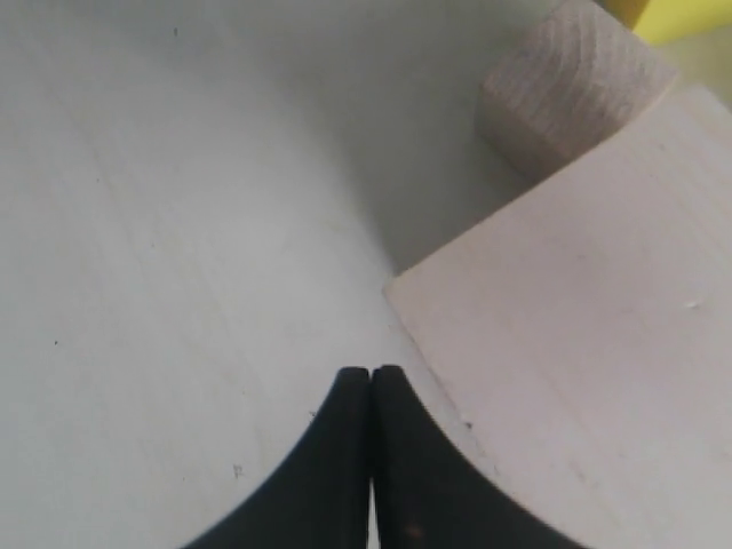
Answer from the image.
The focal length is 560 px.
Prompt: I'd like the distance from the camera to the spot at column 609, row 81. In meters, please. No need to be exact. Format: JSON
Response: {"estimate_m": 0.16}

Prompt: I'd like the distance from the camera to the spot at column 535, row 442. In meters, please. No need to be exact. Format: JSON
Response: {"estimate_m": 0.11}

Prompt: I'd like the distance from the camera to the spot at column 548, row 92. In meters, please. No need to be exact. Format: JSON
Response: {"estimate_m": 0.16}

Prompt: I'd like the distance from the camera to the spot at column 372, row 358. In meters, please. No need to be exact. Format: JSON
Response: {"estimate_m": 0.20}

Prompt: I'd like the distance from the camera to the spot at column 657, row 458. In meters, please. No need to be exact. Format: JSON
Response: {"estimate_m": 0.10}

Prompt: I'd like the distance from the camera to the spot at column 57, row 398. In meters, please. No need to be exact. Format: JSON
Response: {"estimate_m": 0.21}

